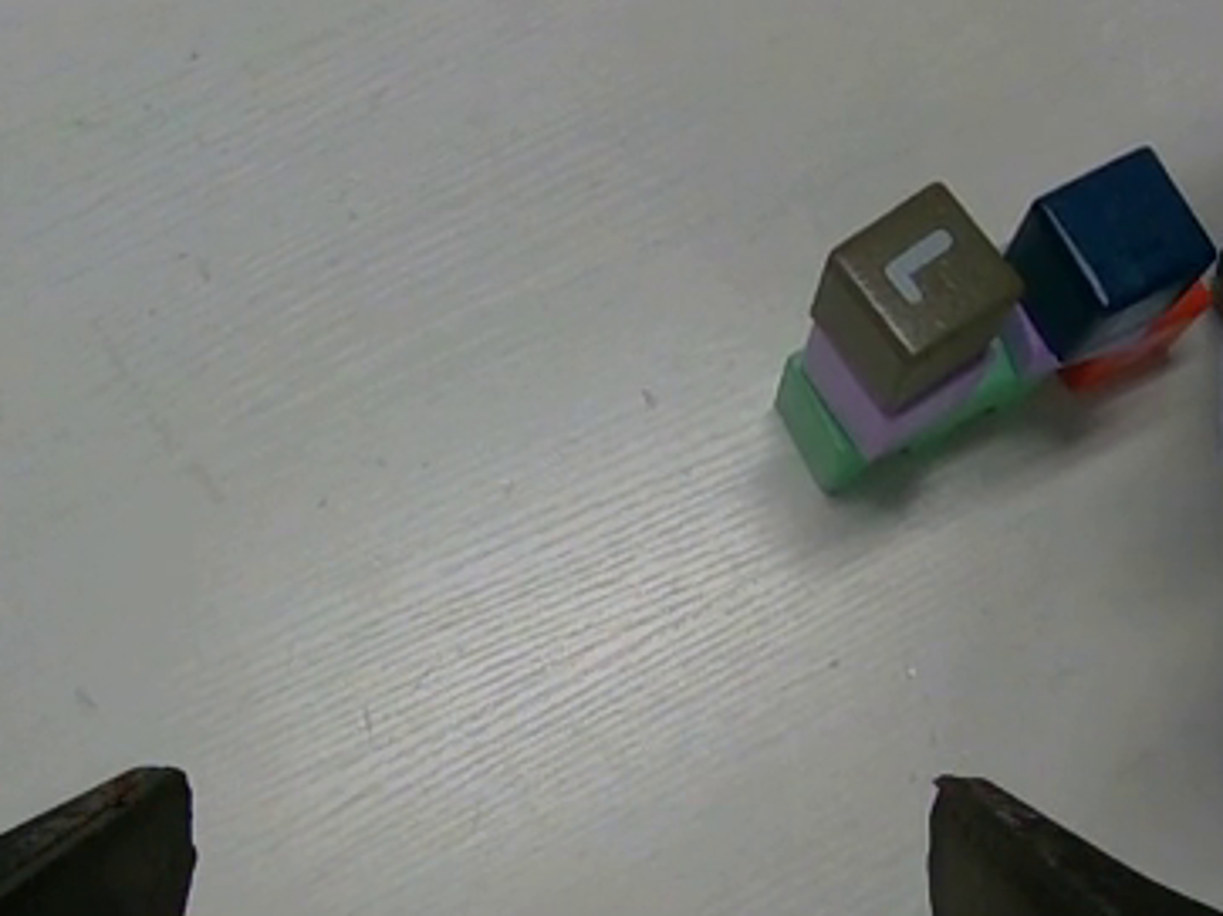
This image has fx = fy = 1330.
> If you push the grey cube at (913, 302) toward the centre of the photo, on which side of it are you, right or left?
right
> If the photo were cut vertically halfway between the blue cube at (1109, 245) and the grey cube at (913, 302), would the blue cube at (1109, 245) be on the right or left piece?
right
